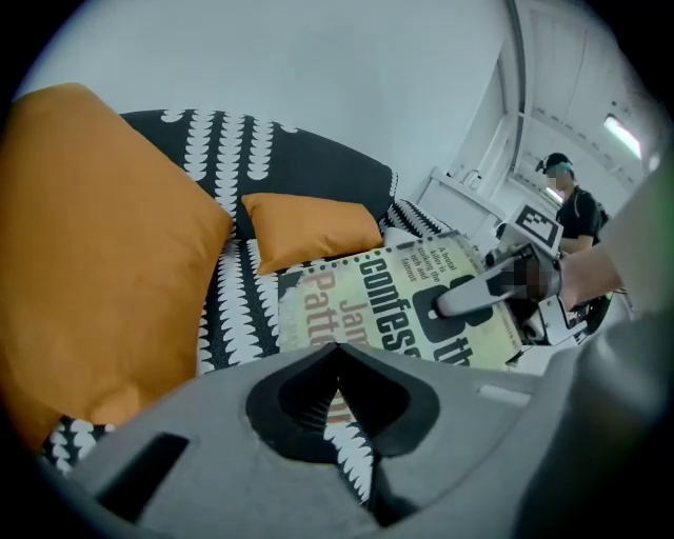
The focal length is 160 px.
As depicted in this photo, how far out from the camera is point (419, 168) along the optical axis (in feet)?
2.520

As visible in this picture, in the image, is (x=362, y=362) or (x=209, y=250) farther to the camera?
(x=209, y=250)

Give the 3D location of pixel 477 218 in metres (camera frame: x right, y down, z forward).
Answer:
(0.808, -0.283, 0.731)

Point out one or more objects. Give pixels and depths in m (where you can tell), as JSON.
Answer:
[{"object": "seat", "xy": [237, 317], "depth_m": 0.214}, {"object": "smaller orange cushion", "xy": [306, 226], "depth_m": 0.318}, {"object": "big orange cushion", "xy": [96, 264]}, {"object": "book", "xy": [390, 306], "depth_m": 0.140}]

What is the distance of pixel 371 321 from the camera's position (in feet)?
0.449

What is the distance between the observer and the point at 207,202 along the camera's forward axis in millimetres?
232

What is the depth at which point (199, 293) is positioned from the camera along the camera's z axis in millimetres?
180

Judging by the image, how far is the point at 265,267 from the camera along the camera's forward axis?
0.918ft

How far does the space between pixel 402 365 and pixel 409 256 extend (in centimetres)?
11.8

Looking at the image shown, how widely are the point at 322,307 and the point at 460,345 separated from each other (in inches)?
5.07

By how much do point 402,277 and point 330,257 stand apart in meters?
0.268

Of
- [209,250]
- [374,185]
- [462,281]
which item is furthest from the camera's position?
[374,185]

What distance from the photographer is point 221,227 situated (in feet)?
0.849

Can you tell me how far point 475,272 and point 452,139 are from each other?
3.903 feet

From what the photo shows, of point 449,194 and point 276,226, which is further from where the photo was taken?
point 449,194

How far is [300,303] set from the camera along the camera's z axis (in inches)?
6.19

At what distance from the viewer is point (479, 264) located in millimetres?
141

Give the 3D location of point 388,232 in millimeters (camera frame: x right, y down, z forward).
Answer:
(168, -119, 521)
